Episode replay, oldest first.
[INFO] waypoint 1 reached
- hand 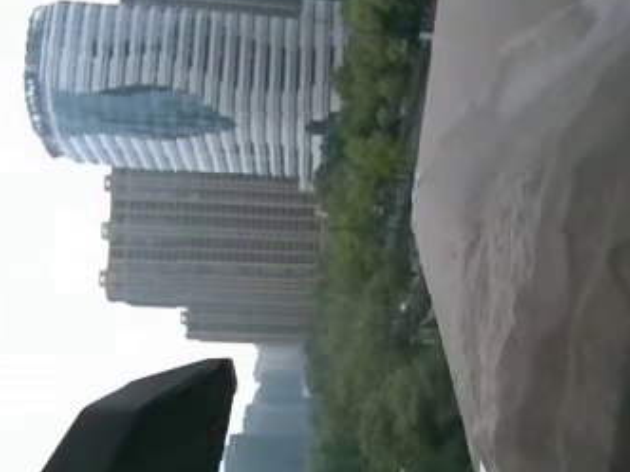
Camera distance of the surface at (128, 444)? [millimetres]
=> 72mm
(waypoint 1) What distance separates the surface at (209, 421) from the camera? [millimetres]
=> 90mm
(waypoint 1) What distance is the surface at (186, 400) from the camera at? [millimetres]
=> 84mm
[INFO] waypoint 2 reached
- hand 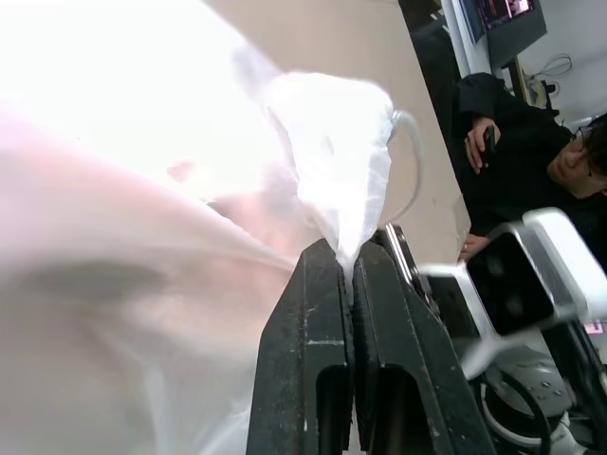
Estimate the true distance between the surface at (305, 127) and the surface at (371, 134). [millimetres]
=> 18mm
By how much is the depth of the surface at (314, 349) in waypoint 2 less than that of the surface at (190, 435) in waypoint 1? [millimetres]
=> 24mm
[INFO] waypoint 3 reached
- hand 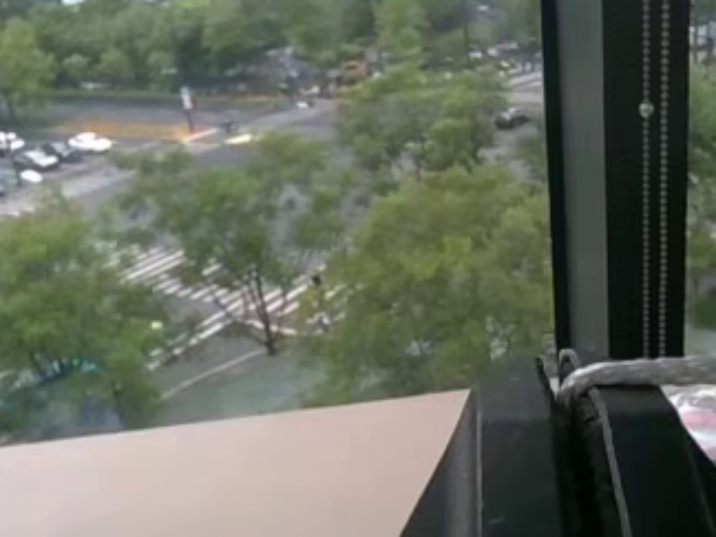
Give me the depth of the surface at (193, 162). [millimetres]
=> 1056mm
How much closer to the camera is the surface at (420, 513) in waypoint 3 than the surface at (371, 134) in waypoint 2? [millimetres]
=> 27mm
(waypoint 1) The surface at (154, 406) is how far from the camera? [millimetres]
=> 77mm
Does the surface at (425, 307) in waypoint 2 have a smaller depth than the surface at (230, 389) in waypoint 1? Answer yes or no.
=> yes
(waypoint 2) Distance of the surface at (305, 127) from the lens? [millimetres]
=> 105mm
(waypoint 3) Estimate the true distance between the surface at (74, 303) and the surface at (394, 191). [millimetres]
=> 415mm
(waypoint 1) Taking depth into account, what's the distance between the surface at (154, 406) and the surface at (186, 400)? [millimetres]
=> 8mm
